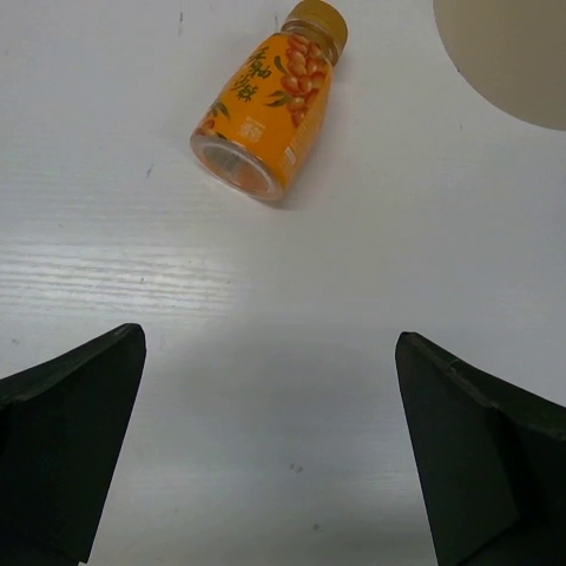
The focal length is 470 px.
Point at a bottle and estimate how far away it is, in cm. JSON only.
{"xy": [254, 140], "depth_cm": 24.3}
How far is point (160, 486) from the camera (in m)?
0.282
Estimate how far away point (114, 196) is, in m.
0.290
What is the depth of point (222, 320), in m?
0.295
